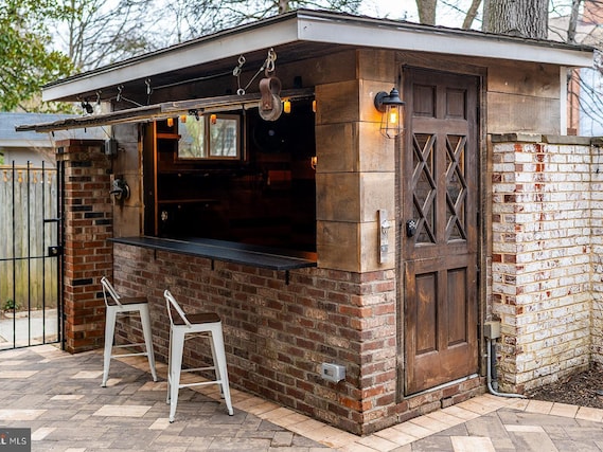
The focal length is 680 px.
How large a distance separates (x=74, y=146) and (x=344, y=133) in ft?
11.1

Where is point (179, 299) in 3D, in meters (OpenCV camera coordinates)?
(-1.05, 0.63, 5.84)

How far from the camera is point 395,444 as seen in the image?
162 inches

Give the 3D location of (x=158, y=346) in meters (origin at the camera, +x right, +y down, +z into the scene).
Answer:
(-1.30, 1.10, 6.17)

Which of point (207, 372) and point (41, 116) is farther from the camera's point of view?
point (41, 116)

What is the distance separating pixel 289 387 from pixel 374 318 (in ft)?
3.01

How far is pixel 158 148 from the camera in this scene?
6.53 m

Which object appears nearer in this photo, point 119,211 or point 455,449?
point 455,449

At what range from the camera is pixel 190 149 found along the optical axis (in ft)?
23.5

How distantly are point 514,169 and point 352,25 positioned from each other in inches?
71.6

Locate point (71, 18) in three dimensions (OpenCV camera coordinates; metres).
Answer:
(-3.66, -3.31, 10.81)

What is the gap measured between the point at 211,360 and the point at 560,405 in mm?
2690

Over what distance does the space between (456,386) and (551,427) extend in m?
0.70

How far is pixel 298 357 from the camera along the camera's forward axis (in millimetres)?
4648

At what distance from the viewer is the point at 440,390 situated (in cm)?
474

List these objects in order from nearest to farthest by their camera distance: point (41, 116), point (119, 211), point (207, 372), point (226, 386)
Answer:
point (226, 386) < point (207, 372) < point (119, 211) < point (41, 116)

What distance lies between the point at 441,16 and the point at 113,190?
8.10 metres

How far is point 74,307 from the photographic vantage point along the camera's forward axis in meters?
6.56

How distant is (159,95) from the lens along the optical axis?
20.1 ft

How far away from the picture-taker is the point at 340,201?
425 centimetres

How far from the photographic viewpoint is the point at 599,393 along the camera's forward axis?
16.6 ft

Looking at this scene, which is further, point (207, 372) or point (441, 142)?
point (207, 372)

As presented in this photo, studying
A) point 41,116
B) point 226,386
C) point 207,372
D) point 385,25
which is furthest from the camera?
point 41,116
